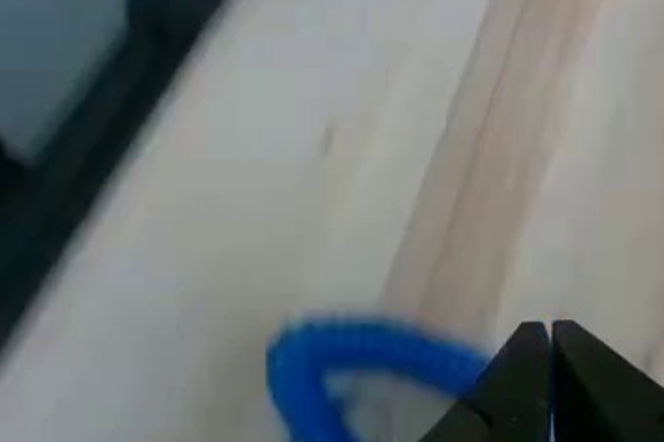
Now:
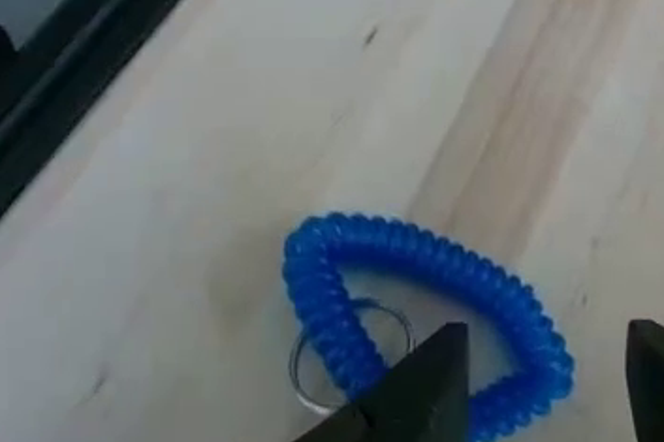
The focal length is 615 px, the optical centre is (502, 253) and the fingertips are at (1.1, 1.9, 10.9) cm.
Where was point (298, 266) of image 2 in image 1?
[280, 373]
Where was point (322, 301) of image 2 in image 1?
[306, 406]
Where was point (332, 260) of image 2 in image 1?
[311, 363]
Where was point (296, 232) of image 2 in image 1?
[275, 344]
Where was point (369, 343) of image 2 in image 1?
[352, 439]
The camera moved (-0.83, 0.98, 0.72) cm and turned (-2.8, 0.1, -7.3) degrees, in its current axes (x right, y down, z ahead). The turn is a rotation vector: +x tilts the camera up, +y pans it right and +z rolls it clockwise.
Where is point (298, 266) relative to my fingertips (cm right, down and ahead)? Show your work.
In image 1: (280, 373)
Lens distortion: small
Without the rotation = (280, 373) rotated by (2.8, -0.1, 7.3) degrees = (269, 313)
Parallax in y = 313 - 266 = 47 px
Pixels from centre = 313 - 253 = 60 px
Depth = (focal length * move down - pixels from centre * move ahead) / parallax = (615 * 0.98 - 60 * 0.72) / 47 = (602.7 - 43.2) / 47 = 559.5 / 47 = 11.9 cm
Right of the camera = (x - centre x) * depth / focal length = (298 - 502) * 11.9 / 615 = -3.9 cm
Down from the camera = (y - centre y) * depth / focal length = (266 - 253) * 11.9 / 615 = 0.3 cm
From the fingertips = (right, down, depth) - fingertips = (-3.9, 0.3, 11.9) - (1.1, 1.9, 10.9) = (-5.0, -1.6, 1.0) cm
Would the fingertips close on that exact spot? no
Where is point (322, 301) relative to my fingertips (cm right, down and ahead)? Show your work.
In image 1: (306, 406)
Lens distortion: small
Without the rotation = (306, 406) rotated by (2.8, -0.1, 7.3) degrees = (291, 349)
Parallax in y = 349 - 301 = 48 px
Pixels from centre = 349 - 253 = 96 px
Depth = (focal length * move down - pixels from centre * move ahead) / parallax = (615 * 0.98 - 96 * 0.72) / 48 = (602.7 - 69.12) / 48 = 533.58 / 48 = 11.1 cm
Right of the camera = (x - centre x) * depth / focal length = (322 - 502) * 11.1 / 615 = -3.2 cm
Down from the camera = (y - centre y) * depth / focal length = (301 - 253) * 11.1 / 615 = 0.9 cm
From the fingertips = (right, down, depth) - fingertips = (-3.2, 0.9, 11.1) - (1.1, 1.9, 10.9) = (-4.3, -1.0, 0.2) cm
Would the fingertips close on that exact spot? maybe
